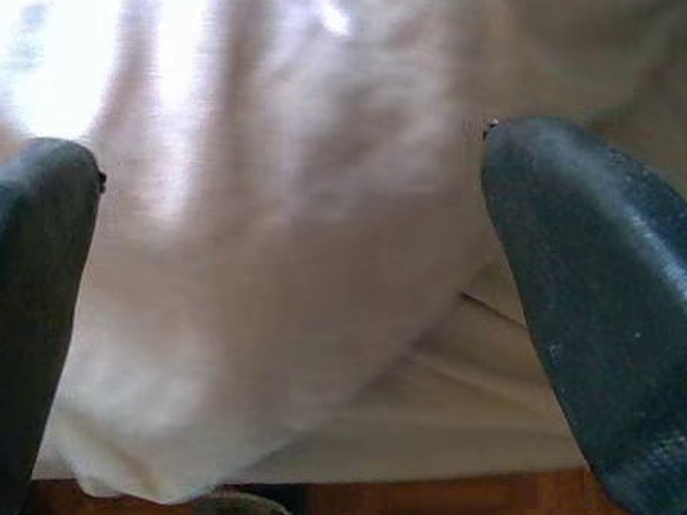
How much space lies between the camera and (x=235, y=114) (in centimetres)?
12.8

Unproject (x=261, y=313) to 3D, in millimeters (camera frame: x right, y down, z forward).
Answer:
(-21, 14, 151)

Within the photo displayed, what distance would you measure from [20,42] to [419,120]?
91mm

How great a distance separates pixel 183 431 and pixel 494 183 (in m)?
0.131

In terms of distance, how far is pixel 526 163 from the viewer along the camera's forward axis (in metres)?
0.085

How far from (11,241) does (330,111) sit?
0.271 ft

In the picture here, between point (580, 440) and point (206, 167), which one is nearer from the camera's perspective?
point (580, 440)

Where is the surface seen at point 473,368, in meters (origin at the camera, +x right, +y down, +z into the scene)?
(0.049, 0.042, 0.242)

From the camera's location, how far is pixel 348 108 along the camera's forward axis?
13.2 cm

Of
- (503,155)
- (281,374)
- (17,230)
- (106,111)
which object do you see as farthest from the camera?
(281,374)

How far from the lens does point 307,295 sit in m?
0.152

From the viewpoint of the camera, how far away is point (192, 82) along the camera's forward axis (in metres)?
0.126

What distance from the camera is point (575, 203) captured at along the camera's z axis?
0.073 m

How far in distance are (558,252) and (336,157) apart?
0.217 ft

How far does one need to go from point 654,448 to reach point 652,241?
0.068 ft

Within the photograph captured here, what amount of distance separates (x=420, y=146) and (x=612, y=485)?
0.281 feet

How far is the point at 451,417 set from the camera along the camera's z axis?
255 mm

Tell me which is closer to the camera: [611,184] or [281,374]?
[611,184]

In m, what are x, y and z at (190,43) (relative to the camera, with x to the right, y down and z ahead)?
(-0.033, -0.045, 0.126)

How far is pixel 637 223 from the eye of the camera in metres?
0.066

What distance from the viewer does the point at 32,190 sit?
0.068m

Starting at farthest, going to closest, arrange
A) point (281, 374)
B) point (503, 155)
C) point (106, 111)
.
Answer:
point (281, 374)
point (106, 111)
point (503, 155)

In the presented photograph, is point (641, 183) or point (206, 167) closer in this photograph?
point (641, 183)
